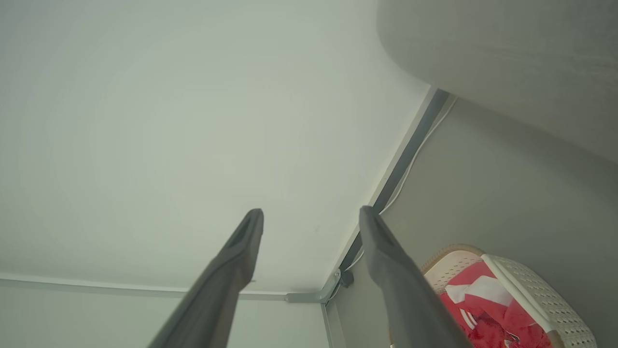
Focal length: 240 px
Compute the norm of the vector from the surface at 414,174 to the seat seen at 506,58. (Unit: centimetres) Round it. approx 61 centimetres
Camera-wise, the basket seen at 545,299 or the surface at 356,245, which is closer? Closer: the basket seen at 545,299
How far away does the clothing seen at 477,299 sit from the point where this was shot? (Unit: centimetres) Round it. Its depth is about 39 centimetres.
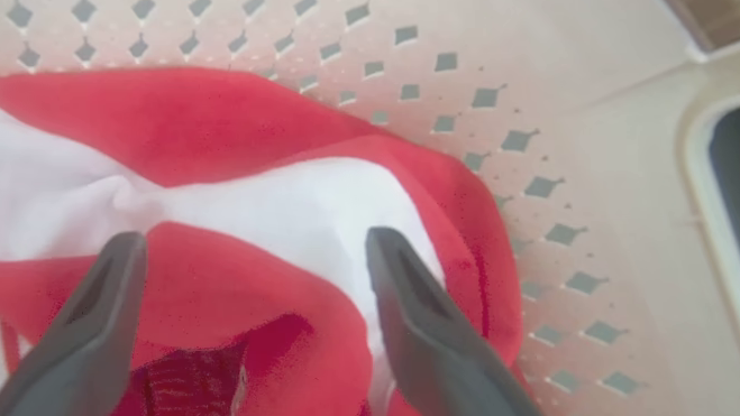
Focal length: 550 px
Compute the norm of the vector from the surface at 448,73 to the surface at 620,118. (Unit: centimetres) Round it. approx 4 centimetres
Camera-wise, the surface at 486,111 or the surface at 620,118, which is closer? Closer: the surface at 620,118
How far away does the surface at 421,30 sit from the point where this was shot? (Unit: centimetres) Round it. Its depth is about 14 centimetres.
